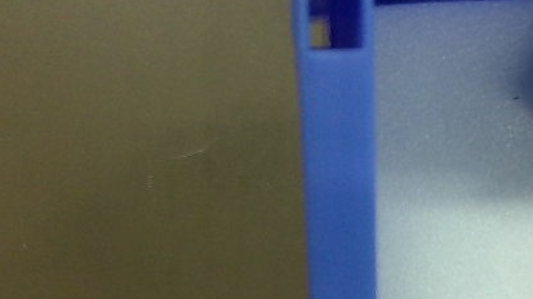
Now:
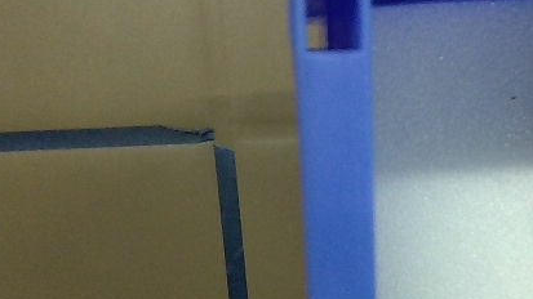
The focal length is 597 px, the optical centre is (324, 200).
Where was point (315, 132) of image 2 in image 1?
moved
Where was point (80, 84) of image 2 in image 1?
out of view
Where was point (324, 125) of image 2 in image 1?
moved
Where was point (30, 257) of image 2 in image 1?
out of view
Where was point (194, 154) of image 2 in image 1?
out of view
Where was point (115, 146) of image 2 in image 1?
out of view
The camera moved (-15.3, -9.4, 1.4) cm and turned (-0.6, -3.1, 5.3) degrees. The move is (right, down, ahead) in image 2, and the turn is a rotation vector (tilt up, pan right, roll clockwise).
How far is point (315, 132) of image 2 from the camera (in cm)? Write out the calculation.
Same point in image 1: it moved, so can't triangulate
Depth by eye ≈ 8.6 cm
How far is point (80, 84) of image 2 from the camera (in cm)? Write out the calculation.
Same point in image 1: out of view, so can't triangulate
Depth by eye ≈ 29.5 cm
